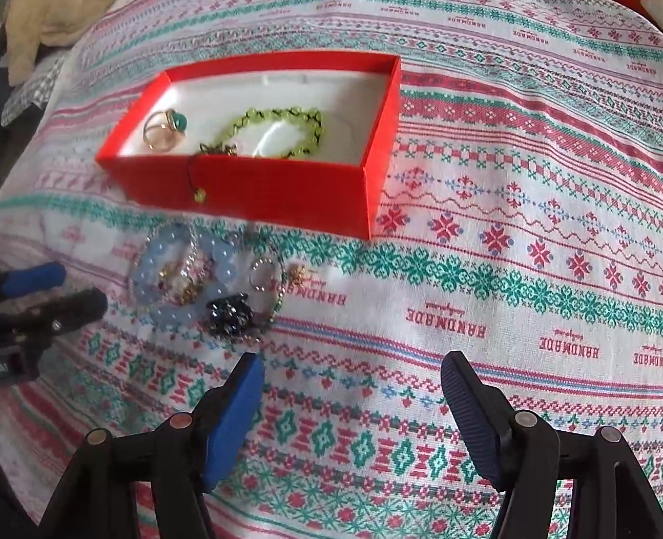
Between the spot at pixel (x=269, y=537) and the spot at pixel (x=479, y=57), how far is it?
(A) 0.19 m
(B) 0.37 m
B
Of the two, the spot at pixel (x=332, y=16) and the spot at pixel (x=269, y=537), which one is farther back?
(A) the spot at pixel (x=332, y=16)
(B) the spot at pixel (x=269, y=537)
A
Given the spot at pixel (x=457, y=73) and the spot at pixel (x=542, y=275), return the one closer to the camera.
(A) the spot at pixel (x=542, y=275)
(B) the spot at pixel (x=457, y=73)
A
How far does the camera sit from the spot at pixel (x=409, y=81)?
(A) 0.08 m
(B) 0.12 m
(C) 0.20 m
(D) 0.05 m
C
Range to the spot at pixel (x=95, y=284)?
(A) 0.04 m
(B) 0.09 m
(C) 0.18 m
C
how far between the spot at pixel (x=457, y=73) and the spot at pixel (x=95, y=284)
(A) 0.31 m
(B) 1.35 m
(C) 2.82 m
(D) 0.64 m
A
